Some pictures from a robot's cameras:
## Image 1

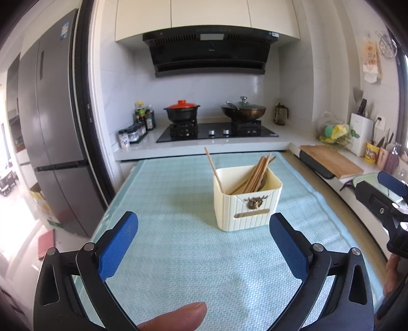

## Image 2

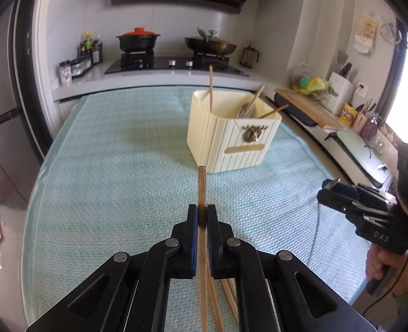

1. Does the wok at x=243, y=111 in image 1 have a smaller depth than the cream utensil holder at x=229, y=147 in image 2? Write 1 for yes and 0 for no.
0
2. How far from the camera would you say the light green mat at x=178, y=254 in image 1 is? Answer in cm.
34.0 cm.
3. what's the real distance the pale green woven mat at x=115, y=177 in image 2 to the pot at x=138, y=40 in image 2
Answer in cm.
76.1 cm.
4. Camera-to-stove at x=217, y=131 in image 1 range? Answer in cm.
101.7 cm.
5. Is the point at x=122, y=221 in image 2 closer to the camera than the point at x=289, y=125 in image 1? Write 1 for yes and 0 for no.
1
